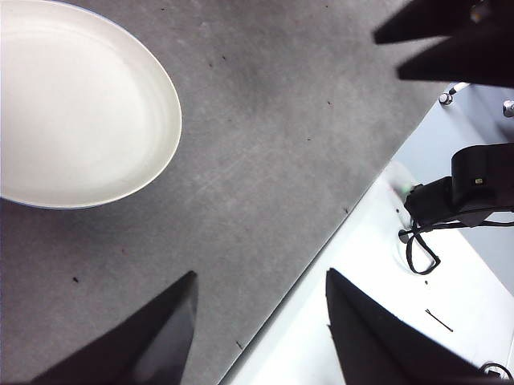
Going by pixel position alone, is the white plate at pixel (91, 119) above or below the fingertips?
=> above
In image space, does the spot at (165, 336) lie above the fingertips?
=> no
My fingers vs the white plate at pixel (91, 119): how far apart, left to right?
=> left: 6.1in
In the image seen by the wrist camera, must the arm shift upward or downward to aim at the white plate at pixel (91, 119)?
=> up
